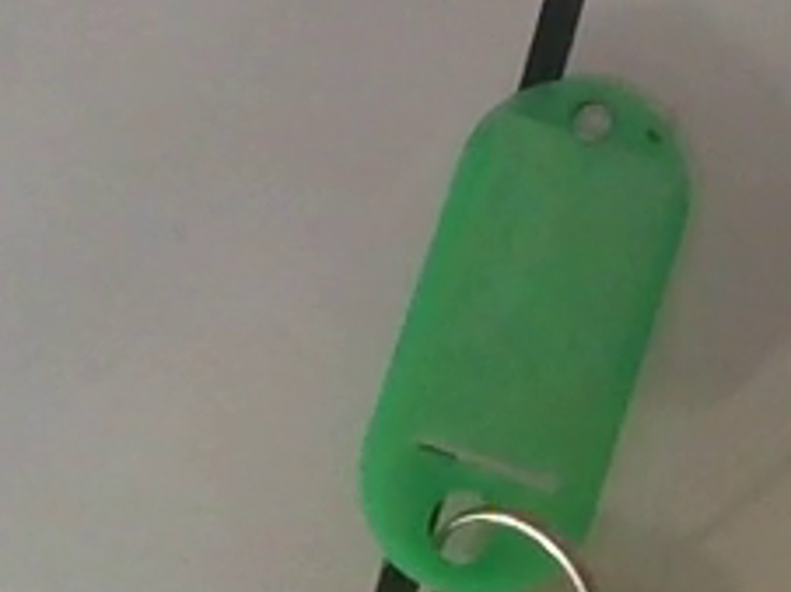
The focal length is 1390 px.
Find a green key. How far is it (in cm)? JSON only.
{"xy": [526, 327], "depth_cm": 12.1}
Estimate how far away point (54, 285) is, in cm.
14.0
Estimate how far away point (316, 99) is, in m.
0.14
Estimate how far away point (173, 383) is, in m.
0.14
